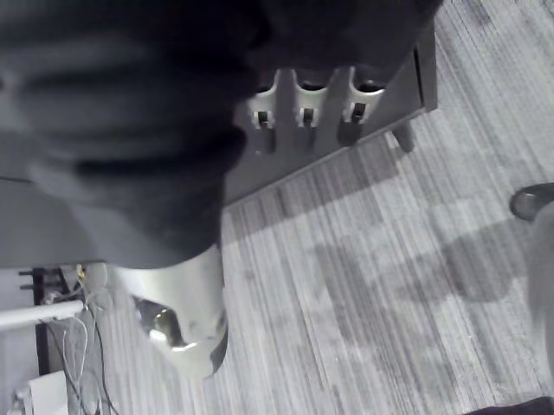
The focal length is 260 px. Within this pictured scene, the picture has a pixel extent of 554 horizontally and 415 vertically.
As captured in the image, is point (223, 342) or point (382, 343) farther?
point (382, 343)

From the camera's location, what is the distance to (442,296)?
0.553 metres

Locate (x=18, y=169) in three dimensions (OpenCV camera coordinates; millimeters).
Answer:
(-222, -41, 227)

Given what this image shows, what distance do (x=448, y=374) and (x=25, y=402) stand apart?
1.843 m

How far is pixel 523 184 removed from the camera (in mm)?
498

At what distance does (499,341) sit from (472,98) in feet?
1.651

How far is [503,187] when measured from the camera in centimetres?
51.4

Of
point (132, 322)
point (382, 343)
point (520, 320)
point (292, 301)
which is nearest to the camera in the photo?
point (520, 320)

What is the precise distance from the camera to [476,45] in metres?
0.563

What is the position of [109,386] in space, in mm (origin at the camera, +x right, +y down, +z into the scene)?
(-720, 766, 1158)

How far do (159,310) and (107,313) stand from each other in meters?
1.436

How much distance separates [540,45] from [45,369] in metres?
2.335

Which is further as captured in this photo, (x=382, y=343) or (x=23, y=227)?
(x=382, y=343)

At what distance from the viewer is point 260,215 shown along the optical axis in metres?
0.822

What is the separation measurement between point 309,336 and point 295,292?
11.9 cm

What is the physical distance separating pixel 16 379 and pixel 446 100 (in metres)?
2.154

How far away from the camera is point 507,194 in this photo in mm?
510

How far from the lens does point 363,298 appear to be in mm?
636

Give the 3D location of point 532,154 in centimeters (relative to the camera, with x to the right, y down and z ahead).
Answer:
(50.8, -12.1, 49.5)

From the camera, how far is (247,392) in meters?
0.784

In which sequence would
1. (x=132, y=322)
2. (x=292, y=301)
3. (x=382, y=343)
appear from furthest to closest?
(x=132, y=322)
(x=292, y=301)
(x=382, y=343)

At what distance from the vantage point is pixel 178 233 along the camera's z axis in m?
0.063

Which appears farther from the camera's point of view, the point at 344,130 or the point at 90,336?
the point at 90,336
